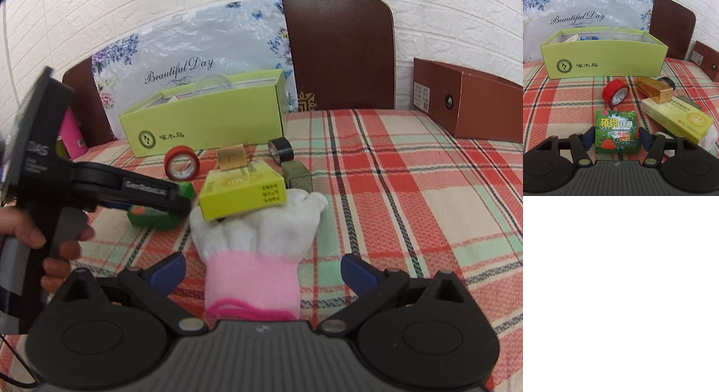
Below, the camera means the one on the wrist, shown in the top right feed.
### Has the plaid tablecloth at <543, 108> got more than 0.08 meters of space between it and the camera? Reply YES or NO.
YES.

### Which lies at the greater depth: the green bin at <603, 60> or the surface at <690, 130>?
The green bin at <603, 60> is farther.

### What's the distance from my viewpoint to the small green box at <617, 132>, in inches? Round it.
Looks like 5 inches.

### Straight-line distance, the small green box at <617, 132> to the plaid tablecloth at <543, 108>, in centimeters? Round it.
I'd say 15 centimeters.

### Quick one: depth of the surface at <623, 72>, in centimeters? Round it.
Its depth is about 26 centimeters.

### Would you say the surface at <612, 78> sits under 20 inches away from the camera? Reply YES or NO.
YES.

